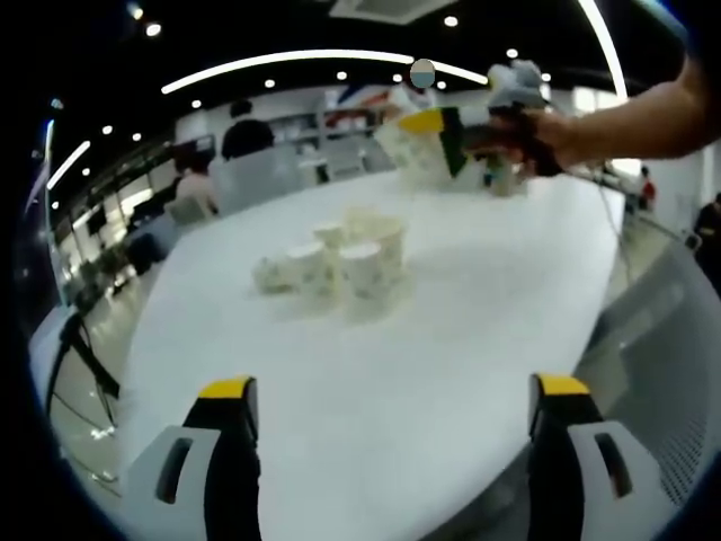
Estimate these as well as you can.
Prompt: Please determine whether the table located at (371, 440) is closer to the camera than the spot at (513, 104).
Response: yes

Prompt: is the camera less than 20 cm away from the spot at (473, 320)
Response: no

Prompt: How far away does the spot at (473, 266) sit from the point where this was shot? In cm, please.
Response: 37.4

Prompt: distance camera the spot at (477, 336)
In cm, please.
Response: 25.1

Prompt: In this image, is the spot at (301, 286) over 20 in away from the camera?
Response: no

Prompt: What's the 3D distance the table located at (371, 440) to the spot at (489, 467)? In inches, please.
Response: 4.0

